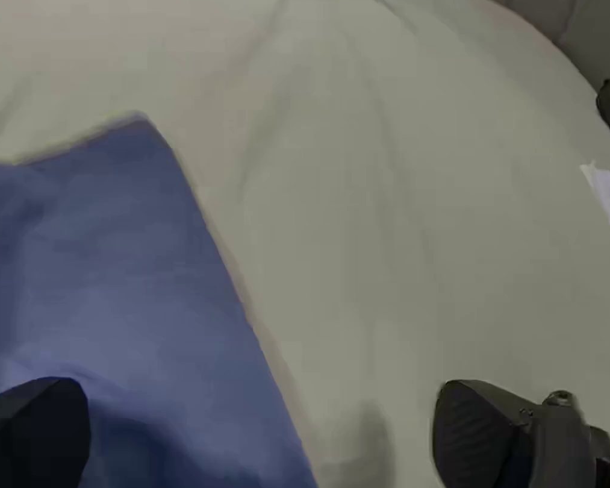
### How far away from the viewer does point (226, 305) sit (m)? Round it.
0.14 m

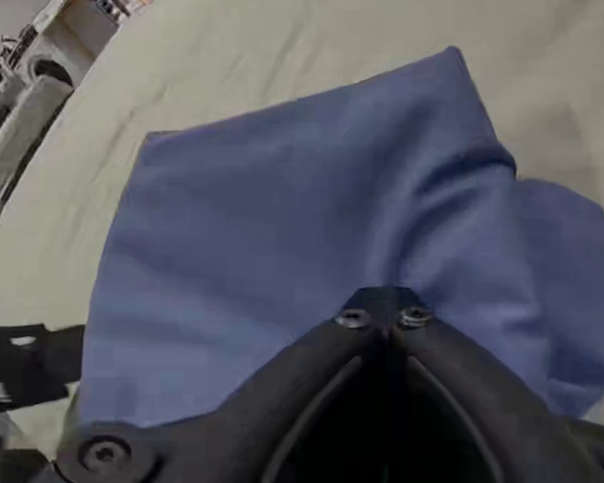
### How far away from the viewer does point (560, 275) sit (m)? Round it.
0.10 m

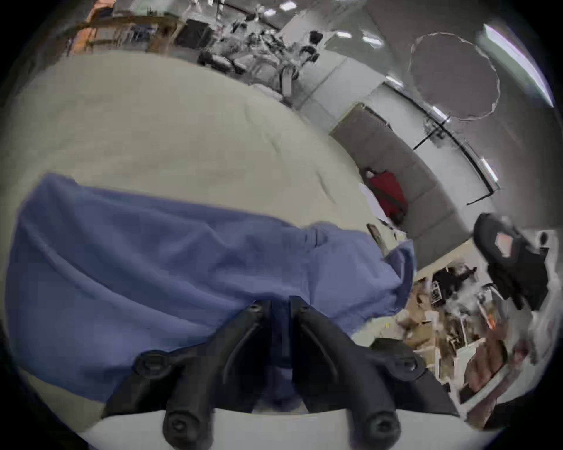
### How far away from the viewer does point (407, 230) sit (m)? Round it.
0.69 m

